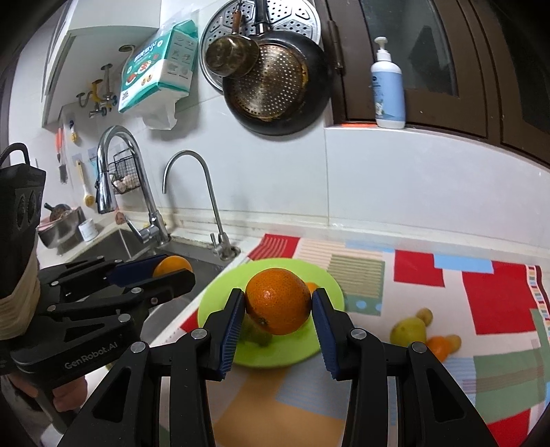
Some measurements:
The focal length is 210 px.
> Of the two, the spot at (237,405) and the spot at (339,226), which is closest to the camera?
the spot at (237,405)
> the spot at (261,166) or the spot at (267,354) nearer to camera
the spot at (267,354)
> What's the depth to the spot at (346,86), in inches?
13.7 inches
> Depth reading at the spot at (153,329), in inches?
12.3 inches
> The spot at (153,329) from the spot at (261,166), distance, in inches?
15.9 inches
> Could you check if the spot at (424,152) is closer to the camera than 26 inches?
yes
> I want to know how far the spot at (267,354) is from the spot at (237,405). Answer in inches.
3.1 inches
